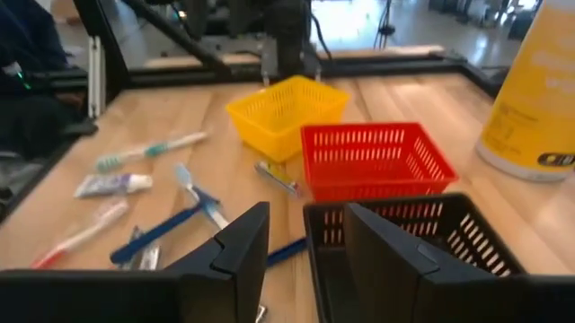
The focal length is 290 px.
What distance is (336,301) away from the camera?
0.251m

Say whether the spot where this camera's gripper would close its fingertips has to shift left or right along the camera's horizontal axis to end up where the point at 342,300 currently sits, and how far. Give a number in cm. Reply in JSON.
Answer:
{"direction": "right", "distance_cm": 3.9}

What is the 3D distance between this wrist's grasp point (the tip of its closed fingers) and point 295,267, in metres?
0.190

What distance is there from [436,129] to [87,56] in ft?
2.096

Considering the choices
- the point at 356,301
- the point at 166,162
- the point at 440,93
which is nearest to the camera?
the point at 356,301

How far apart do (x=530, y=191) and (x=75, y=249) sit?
51.9 cm

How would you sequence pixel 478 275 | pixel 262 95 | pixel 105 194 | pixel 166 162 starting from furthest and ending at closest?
pixel 262 95, pixel 166 162, pixel 105 194, pixel 478 275

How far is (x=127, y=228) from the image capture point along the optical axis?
0.324m

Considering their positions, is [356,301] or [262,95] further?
[262,95]

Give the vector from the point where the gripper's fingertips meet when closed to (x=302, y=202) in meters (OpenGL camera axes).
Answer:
(0.010, -0.028, -0.237)

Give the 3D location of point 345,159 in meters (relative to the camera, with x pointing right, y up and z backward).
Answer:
(0.080, 0.005, -0.388)

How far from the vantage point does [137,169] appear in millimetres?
407

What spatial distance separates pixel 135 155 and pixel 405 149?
37.7 cm

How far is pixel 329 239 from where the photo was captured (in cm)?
27.5

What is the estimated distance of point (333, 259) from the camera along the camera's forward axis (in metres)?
0.279

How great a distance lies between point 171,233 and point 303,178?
0.170 m

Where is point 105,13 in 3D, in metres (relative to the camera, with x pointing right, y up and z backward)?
(-0.331, 0.276, -0.536)

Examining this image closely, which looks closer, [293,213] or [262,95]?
[293,213]

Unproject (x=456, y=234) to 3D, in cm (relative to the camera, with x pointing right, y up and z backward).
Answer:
(15.9, -6.6, -26.8)

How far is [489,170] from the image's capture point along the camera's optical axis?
37.8cm

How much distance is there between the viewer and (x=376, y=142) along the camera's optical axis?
1.238 ft

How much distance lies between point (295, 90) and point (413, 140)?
0.713 feet

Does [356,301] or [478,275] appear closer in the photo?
[478,275]

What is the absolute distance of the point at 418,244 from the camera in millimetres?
71

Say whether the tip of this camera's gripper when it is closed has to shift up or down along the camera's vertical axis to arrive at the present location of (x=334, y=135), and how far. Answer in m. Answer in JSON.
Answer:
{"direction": "up", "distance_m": 0.054}

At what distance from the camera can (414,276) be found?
0.194 feet

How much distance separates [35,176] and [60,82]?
317 mm
